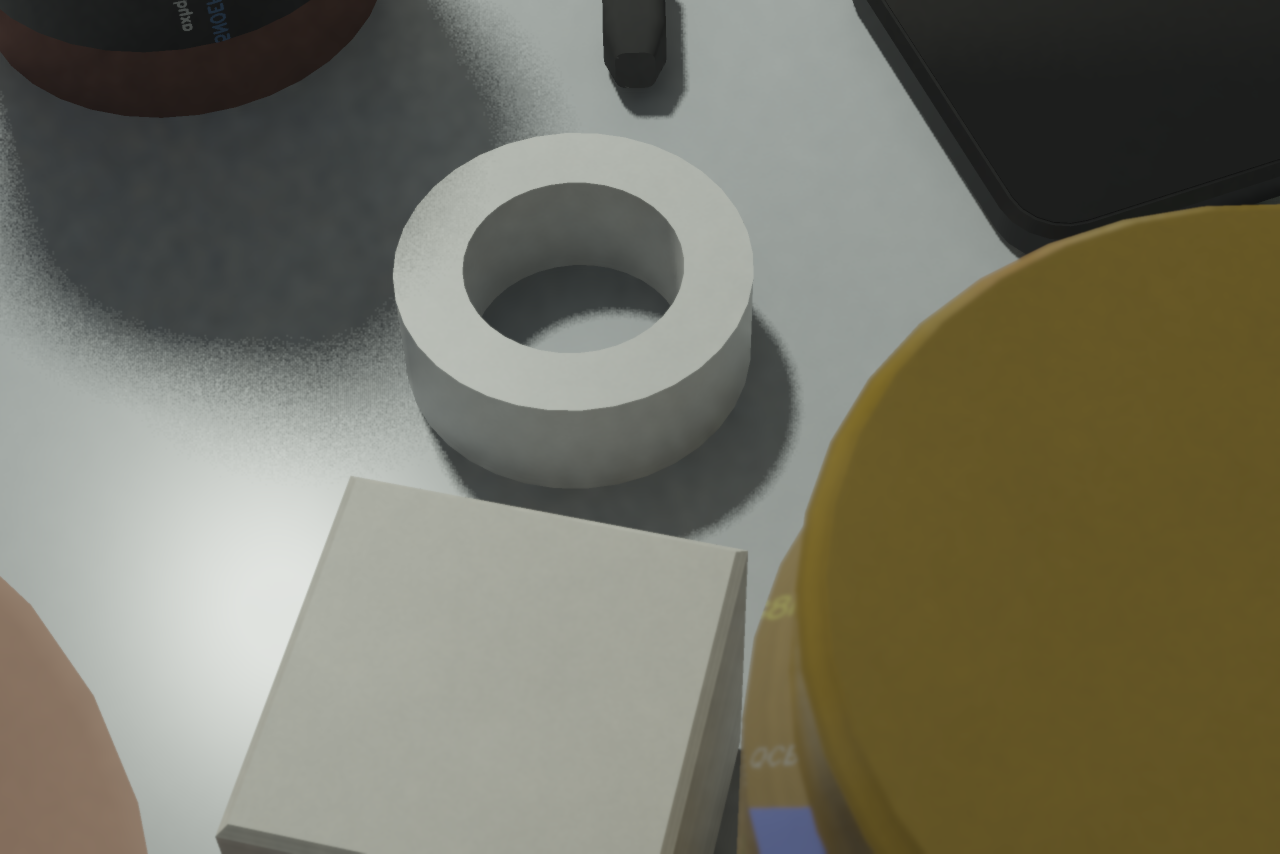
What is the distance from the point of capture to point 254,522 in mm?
332

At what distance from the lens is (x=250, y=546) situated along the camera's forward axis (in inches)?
12.99

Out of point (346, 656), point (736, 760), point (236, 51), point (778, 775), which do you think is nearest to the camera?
point (778, 775)

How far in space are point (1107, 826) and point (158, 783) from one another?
0.190m

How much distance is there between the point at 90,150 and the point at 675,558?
6.01 inches

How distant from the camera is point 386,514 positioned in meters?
0.274

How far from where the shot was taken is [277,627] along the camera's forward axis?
0.322 metres

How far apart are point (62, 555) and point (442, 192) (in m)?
0.076

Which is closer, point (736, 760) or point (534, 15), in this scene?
point (736, 760)

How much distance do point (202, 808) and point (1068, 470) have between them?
0.176 metres

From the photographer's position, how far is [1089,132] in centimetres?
36.3

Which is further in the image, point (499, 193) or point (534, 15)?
point (534, 15)

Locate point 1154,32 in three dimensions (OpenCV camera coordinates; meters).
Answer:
(0.083, -0.064, 0.376)

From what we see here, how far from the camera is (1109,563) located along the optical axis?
0.155m

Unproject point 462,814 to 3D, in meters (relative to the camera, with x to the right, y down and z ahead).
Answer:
(-0.019, 0.042, 0.251)

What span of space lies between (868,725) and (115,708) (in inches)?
7.41

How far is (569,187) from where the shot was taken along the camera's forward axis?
0.345 metres

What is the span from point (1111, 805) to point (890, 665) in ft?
0.054

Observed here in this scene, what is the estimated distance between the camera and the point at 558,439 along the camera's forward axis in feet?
1.067

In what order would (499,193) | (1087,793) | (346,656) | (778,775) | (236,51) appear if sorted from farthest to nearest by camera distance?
(236,51) → (499,193) → (346,656) → (778,775) → (1087,793)

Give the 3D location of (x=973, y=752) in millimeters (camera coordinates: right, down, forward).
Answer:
(21, 21, 147)

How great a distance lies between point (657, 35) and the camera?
37.3 centimetres
